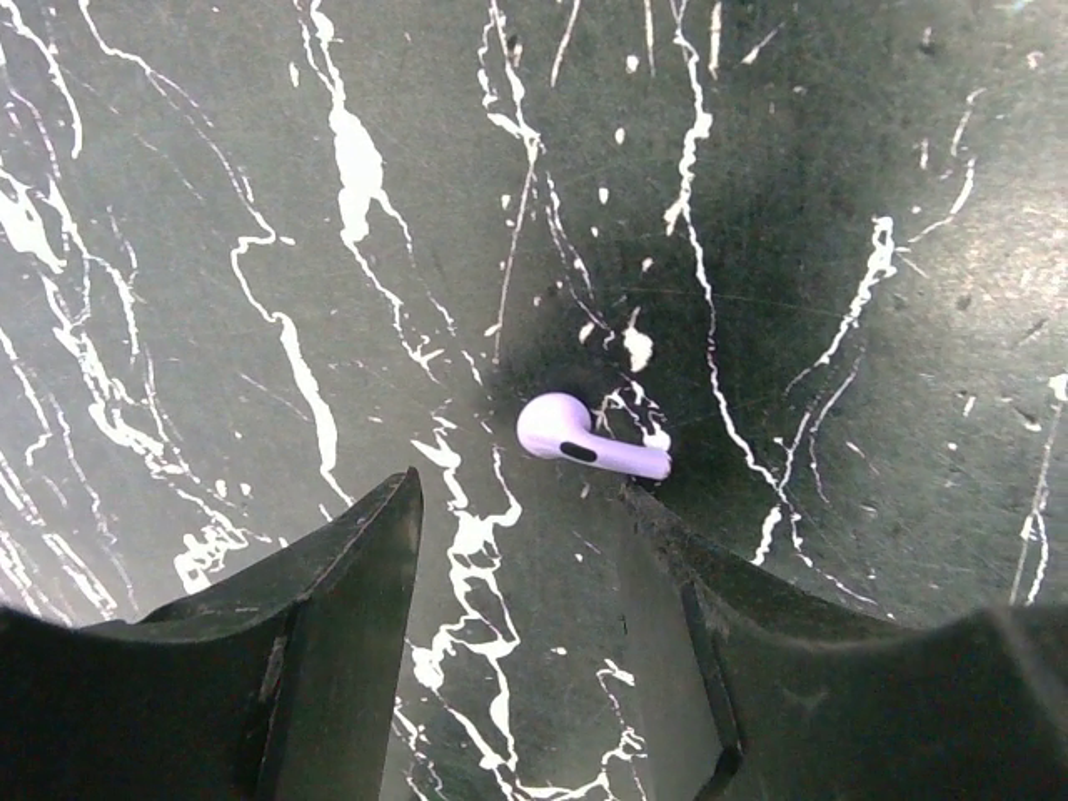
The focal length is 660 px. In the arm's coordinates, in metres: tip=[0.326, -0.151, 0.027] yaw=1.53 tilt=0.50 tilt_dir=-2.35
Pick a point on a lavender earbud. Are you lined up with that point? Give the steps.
Lavender earbud: at (576, 438)
Going straight down, the gripper lands at: (530, 463)
Gap right in the image ≈ 0.013 m
Gap up in the image ≈ 0.016 m
Image right, in the arm's axes = (cos(yaw), sin(yaw)) = (cos(1.53), sin(1.53)) = (0.041, 0.999)
Image up, in the arm's axes = (-sin(yaw), cos(yaw)) = (-0.999, 0.041)
Move = gap right * image right + gap up * image up = 0.013 * (0.041, 0.999) + 0.016 * (-0.999, 0.041) = (-0.015, 0.014) m
Goal = tip + move = (0.326, -0.151) + (-0.015, 0.014) = (0.311, -0.137) m
Distance to move = sqrt((-0.015)^2 + 0.014^2) = 0.021 m
Lined up (within 0.02 m)? 0.021 >= 0.02, so no
